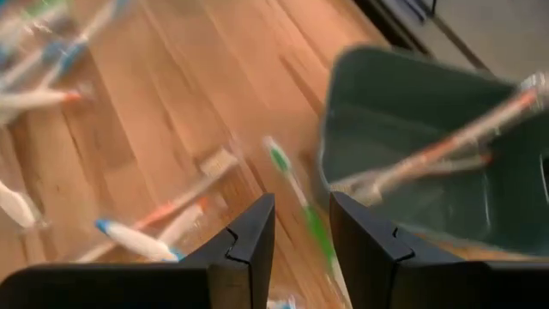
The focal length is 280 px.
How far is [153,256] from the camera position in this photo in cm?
21.1

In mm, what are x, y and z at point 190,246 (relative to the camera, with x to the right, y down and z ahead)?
(-74, 77, 230)

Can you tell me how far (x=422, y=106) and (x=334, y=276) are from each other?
183 mm

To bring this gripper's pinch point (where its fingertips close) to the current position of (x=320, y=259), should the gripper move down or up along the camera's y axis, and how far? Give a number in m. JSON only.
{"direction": "down", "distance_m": 0.073}

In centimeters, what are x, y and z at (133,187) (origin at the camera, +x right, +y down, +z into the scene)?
(-12.9, 3.0, 24.3)

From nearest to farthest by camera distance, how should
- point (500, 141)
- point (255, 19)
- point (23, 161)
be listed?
point (23, 161), point (500, 141), point (255, 19)

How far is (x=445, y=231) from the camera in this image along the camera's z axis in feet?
0.849

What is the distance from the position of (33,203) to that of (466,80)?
382mm

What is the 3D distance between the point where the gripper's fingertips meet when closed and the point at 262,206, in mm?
25

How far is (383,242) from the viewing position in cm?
6.6

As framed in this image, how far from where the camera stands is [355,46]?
0.227m

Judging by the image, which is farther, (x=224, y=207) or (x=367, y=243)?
(x=224, y=207)

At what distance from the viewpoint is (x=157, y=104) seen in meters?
0.276

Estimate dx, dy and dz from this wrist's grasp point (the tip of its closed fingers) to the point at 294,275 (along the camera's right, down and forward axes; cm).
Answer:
(0.2, 8.4, 12.3)

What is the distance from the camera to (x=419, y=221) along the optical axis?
259 mm

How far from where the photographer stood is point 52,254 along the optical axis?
21.6cm

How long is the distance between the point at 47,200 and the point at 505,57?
2.113m

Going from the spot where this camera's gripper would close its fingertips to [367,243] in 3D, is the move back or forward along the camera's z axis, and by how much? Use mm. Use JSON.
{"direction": "back", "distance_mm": 39}

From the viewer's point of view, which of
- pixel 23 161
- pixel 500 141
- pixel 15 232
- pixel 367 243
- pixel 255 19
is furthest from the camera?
pixel 255 19

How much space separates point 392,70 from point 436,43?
1623 mm

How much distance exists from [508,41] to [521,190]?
1.937 m

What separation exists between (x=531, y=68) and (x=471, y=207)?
6.249 feet

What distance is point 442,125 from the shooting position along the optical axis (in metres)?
0.292

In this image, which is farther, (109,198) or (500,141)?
(500,141)

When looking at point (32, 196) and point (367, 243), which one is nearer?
point (367, 243)

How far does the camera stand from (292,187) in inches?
10.24

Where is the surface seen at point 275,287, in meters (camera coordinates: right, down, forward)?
(-0.003, 0.110, 0.227)
